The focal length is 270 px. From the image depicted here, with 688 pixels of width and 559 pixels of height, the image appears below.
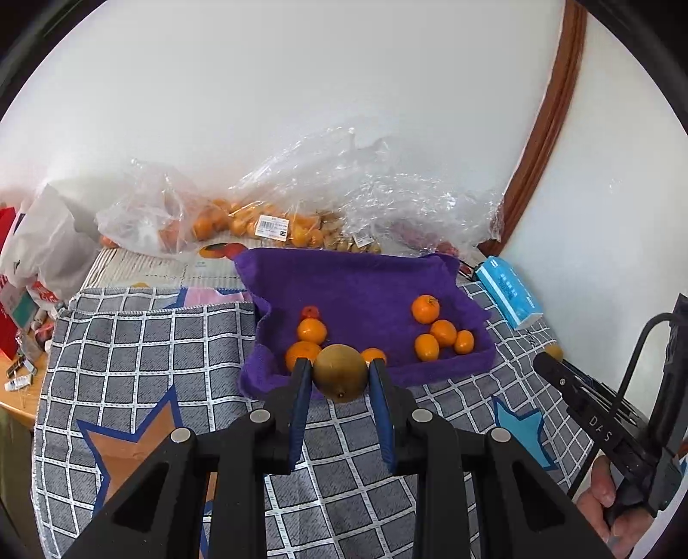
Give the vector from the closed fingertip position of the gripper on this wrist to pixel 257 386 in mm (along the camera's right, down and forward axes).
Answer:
(-77, 48, 102)

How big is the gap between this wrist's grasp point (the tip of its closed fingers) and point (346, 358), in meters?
0.020

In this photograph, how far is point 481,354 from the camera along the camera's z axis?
0.322 metres

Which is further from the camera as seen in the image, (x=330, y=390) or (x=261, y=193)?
(x=261, y=193)

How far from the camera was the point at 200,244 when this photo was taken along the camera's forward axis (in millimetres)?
385

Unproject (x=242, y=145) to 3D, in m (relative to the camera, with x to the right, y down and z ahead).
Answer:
(-0.173, -0.274, 0.396)

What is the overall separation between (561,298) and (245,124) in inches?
32.26

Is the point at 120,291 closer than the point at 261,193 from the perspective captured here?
Yes

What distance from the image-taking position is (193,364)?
0.809 feet

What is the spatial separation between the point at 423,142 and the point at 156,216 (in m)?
0.517

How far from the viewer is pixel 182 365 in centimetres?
24.1

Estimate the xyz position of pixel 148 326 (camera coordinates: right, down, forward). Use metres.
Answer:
(-0.230, 0.033, 0.259)

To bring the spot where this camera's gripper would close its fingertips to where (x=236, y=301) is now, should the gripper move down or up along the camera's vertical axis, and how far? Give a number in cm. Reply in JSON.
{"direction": "up", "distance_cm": 3.1}

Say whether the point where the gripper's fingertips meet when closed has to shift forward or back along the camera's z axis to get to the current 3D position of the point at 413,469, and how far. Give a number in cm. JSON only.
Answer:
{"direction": "back", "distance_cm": 6.8}

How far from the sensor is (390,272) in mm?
443

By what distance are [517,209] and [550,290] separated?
250 mm

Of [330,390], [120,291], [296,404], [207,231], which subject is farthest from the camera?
[207,231]

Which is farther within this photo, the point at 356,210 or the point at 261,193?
the point at 356,210

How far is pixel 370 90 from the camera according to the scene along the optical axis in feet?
1.234

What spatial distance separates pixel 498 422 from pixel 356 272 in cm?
31.4

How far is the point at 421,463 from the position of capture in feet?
0.200

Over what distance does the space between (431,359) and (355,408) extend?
0.387 feet

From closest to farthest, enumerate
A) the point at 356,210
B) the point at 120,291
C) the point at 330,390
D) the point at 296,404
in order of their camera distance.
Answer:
the point at 296,404 < the point at 330,390 < the point at 120,291 < the point at 356,210

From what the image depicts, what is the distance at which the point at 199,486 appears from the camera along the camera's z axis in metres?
0.052

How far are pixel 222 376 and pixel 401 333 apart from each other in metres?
0.234

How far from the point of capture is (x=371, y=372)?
0.112m

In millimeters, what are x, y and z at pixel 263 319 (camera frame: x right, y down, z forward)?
(-79, 22, 270)
